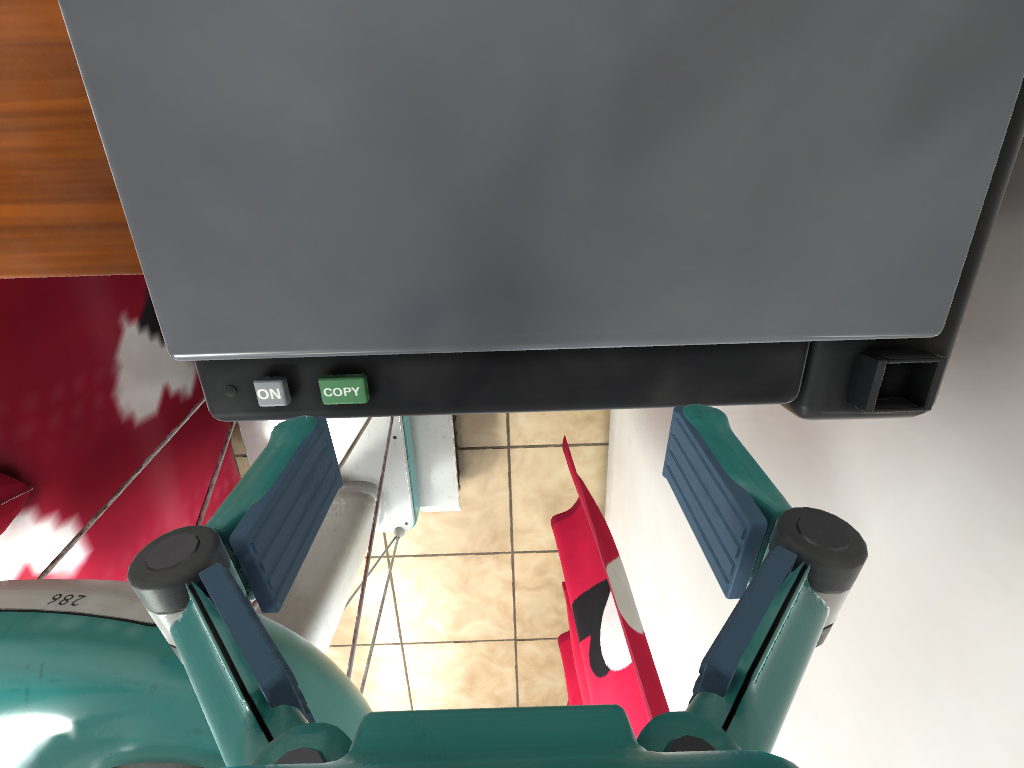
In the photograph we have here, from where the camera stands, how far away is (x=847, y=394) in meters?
0.23

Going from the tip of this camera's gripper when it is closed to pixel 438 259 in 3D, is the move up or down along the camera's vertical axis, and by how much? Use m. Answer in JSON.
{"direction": "up", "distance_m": 0.069}

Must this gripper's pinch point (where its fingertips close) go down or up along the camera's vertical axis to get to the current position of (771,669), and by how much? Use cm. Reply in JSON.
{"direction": "down", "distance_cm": 2.7}

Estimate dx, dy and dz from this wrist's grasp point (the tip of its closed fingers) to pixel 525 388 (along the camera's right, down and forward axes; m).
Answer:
(0.010, -0.015, 0.095)

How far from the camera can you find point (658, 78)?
16.7 cm

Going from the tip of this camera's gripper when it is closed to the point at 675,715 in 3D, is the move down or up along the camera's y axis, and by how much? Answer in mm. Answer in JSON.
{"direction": "down", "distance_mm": 26}

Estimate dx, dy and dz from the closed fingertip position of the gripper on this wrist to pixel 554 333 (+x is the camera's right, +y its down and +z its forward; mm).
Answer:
(22, -40, 66)

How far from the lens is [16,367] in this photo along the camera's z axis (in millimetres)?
693

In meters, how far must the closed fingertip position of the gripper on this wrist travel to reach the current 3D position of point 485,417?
1.13

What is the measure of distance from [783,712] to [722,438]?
58mm

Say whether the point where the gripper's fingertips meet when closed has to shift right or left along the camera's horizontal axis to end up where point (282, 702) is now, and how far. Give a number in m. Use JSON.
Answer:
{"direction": "left", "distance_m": 0.031}

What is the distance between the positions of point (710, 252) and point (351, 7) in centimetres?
15.9

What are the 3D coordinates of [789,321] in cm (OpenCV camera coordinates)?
(12.1, -2.7, 20.1)

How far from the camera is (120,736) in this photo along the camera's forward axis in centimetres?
30.7

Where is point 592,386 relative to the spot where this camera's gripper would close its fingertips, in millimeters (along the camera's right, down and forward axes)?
(43, -16, 95)

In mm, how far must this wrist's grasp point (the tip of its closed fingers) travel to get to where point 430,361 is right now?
100

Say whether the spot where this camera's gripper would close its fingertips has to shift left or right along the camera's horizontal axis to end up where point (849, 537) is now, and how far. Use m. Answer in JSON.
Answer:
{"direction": "right", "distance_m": 0.066}

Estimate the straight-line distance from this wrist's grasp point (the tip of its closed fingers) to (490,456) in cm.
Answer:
118.3

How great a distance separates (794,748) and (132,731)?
567 millimetres

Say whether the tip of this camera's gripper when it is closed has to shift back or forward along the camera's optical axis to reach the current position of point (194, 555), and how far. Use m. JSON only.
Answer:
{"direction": "back", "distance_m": 0.049}
